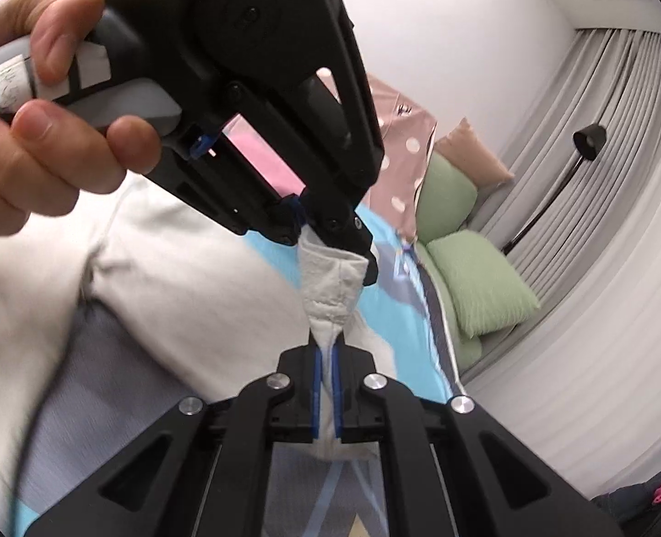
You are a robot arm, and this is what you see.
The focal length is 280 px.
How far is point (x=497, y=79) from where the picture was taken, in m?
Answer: 1.088 m.
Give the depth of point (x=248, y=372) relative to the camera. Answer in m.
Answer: 0.159 m.
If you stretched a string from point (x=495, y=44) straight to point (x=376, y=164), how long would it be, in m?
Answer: 1.727 m.
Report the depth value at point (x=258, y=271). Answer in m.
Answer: 0.237 m.
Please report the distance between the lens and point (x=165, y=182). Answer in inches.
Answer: 4.1 in.
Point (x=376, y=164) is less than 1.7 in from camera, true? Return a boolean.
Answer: False
